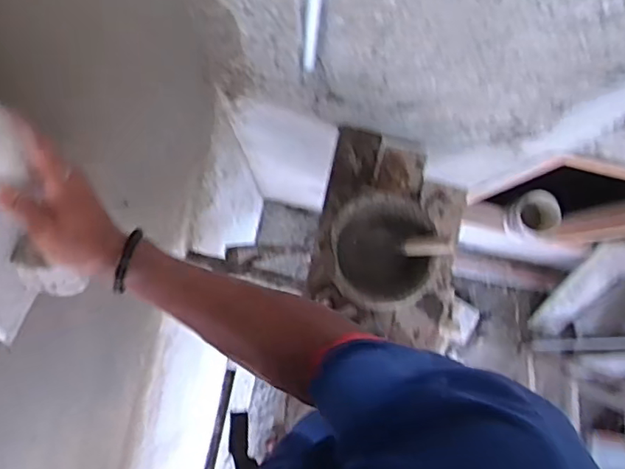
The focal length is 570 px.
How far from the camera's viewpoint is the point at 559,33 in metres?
0.796

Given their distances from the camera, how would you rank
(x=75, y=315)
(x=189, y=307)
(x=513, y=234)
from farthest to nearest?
(x=513, y=234) → (x=75, y=315) → (x=189, y=307)

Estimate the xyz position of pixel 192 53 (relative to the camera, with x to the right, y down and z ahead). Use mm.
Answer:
(-227, -344, 1084)

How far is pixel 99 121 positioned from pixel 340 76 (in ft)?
1.816

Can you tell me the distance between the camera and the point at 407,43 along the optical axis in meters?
0.940

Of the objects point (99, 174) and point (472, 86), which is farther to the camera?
point (472, 86)

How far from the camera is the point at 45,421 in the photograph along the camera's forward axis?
0.772 m

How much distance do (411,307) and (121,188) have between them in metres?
0.769

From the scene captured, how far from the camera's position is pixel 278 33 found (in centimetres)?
104.3

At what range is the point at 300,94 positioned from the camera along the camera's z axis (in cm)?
131.3

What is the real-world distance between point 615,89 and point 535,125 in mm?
247

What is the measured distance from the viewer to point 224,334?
505 mm

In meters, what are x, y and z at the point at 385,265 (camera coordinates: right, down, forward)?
(0.174, 0.074, 1.343)

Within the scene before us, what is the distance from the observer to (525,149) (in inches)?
51.86

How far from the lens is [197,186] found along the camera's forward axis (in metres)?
1.413

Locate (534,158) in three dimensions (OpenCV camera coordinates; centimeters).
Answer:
(53.9, -18.3, 136.6)

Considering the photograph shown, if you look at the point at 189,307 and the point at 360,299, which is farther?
the point at 360,299

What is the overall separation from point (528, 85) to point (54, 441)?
967 millimetres

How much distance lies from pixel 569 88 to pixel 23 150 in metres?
0.865

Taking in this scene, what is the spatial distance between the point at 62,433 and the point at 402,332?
2.639 feet

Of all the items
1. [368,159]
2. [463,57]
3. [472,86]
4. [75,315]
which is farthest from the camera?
[368,159]

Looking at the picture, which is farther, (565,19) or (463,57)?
(463,57)

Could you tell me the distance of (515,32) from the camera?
805mm
